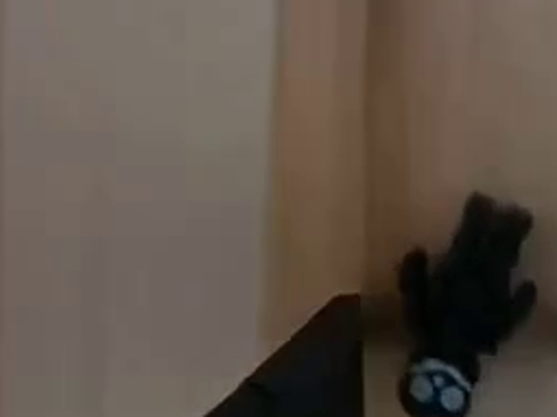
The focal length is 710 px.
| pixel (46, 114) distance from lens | 11.7 cm. |
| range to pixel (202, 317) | 11.6 cm. |
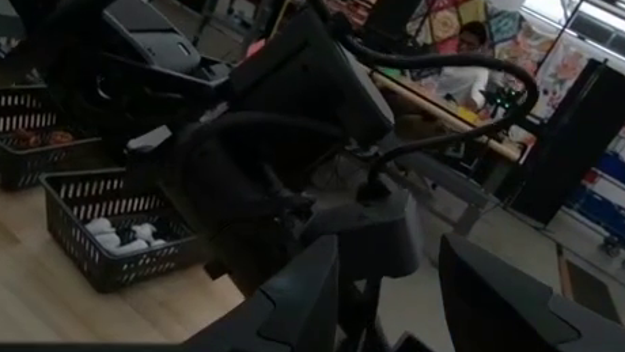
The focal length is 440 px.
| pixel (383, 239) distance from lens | 22.4 cm. |
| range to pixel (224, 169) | 23.2 cm. |
